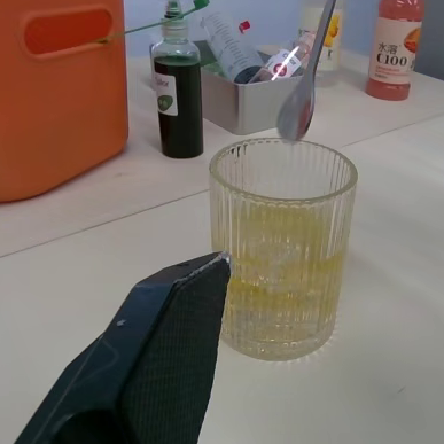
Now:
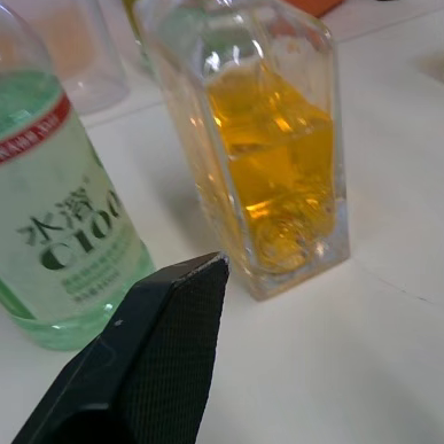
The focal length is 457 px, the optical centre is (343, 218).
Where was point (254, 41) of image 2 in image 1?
out of view
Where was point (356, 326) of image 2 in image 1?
out of view
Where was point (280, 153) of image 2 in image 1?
out of view
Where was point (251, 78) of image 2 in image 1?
out of view
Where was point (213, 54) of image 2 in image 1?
out of view
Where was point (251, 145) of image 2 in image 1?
out of view
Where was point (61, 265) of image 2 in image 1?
out of view
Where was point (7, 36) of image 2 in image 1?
out of view
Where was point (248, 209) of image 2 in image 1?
out of view
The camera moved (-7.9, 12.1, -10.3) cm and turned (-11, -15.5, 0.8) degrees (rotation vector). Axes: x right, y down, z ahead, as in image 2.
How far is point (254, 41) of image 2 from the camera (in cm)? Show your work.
Match in image 1: out of view, so can't triangulate
Depth by eye ≈ 15.7 cm
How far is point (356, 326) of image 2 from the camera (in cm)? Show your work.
Match in image 1: out of view, so can't triangulate
Depth by eye ≈ 19.5 cm
